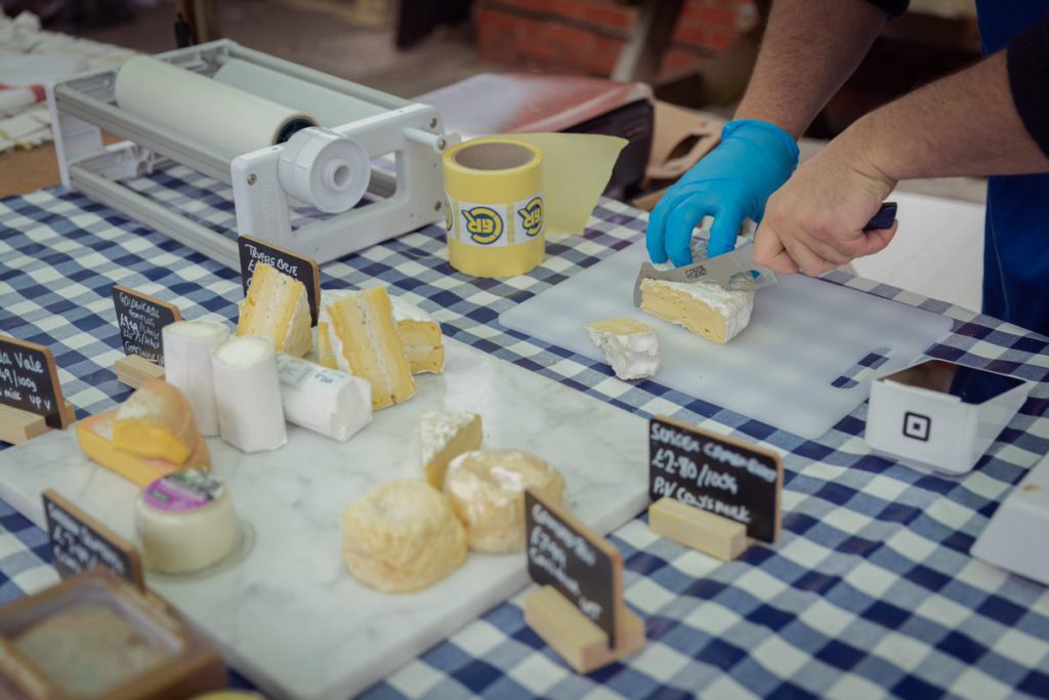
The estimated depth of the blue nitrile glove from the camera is 1.56 meters.
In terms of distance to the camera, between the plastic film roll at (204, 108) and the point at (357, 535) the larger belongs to the plastic film roll at (204, 108).
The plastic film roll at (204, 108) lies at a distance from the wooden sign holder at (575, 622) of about 0.75 meters.
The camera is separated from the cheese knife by 1.48 meters.
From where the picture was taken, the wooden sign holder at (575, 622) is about 1.15 meters away.
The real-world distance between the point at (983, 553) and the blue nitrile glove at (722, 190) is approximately 0.48 meters.
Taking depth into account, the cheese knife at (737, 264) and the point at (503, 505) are 0.40 meters apart.
